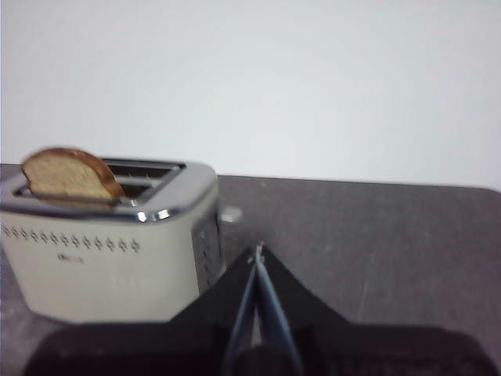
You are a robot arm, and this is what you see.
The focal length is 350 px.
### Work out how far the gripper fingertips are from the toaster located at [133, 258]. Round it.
around 27 cm

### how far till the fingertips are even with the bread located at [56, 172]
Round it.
around 25 cm

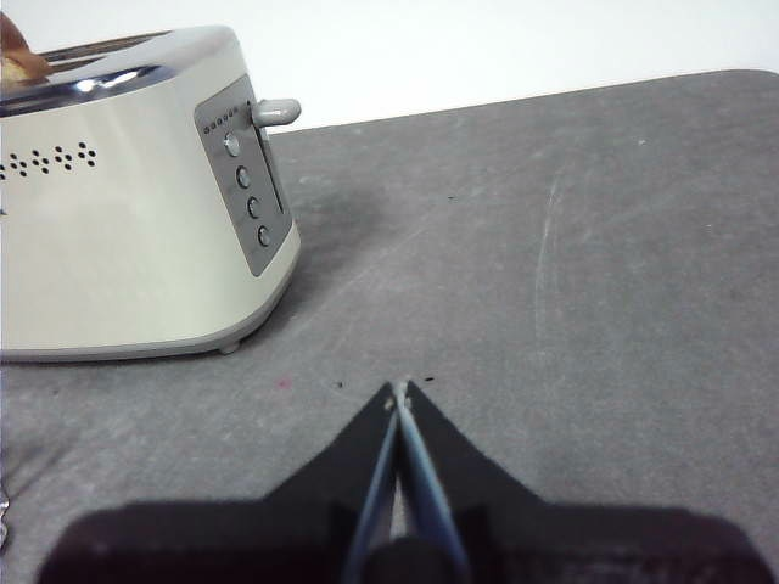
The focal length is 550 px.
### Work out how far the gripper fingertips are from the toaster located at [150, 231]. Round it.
around 24 cm

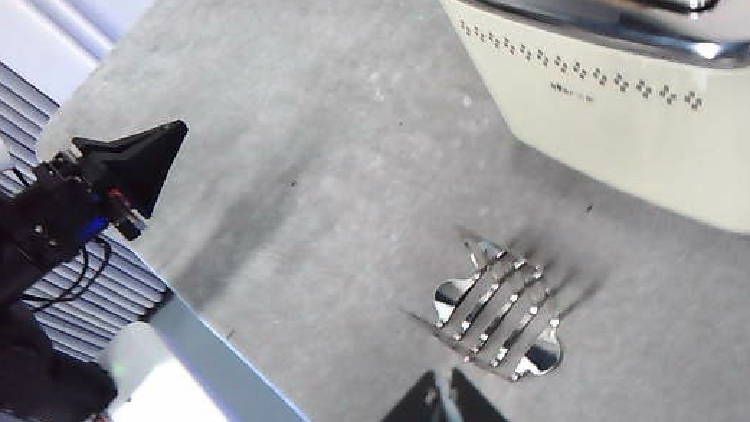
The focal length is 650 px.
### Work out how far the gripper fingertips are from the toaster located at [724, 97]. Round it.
around 25 cm

